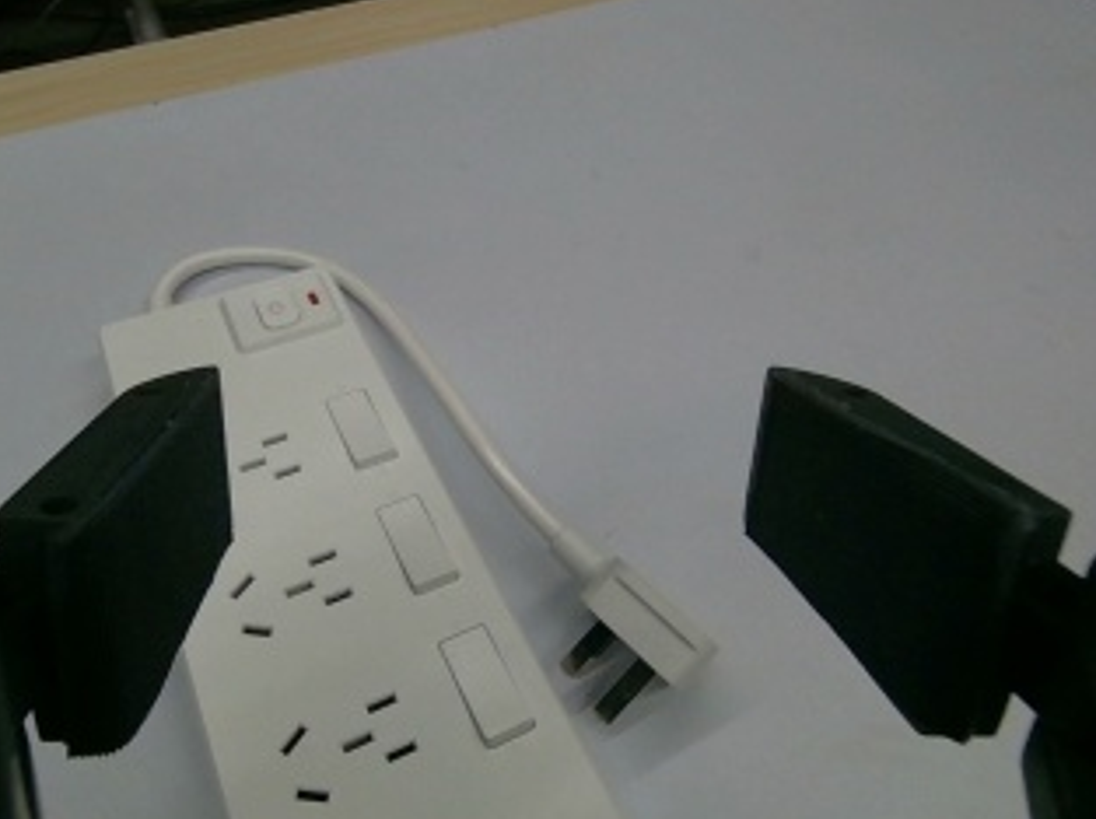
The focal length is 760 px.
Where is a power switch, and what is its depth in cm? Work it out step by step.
Position in the image: (474, 663)
Opposite edges: (460, 633), (512, 736)
Span in pixels = √((512 − 460)² + (736 − 633)²) = 115 px
True span ≈ 2.9 cm
Depth = focal length × true span / span in pixels = 760 × 2.9 / 115 = 19.2 cm
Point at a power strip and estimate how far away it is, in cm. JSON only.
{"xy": [386, 722], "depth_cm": 19.0}
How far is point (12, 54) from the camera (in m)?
1.529
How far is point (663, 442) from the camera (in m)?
0.273
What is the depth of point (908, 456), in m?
0.080
